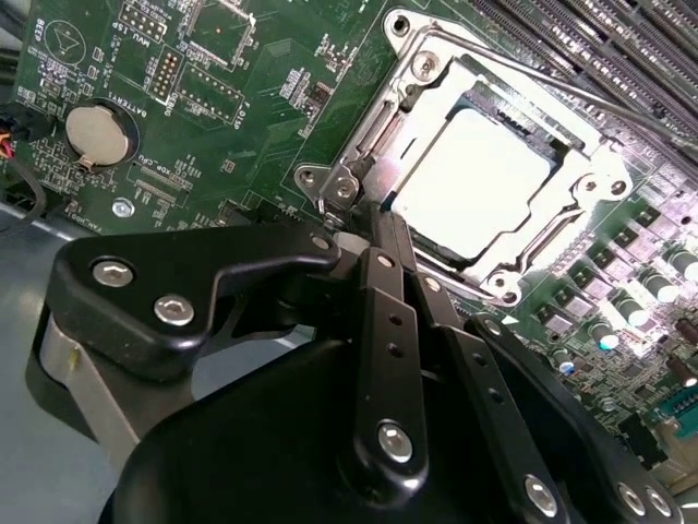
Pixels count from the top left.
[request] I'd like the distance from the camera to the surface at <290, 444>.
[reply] 64 mm
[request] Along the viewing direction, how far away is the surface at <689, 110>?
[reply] 137 mm
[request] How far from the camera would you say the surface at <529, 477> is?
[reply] 66 mm
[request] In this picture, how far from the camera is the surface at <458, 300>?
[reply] 176 mm
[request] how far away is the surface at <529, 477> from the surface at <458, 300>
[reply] 113 mm
